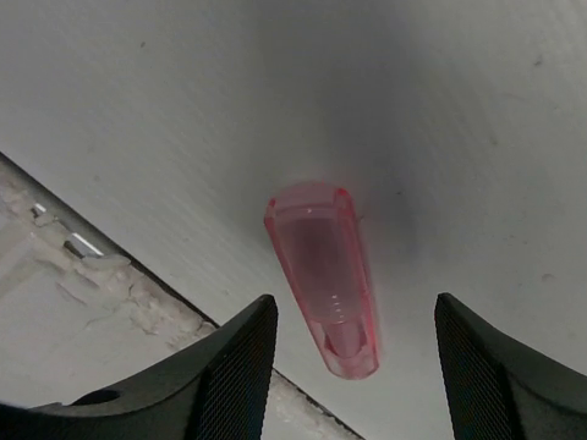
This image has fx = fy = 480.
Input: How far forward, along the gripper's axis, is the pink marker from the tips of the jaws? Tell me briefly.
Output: About 0.5 centimeters.
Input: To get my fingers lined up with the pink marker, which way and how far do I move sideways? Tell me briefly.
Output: Close to 1.0 centimeters left.
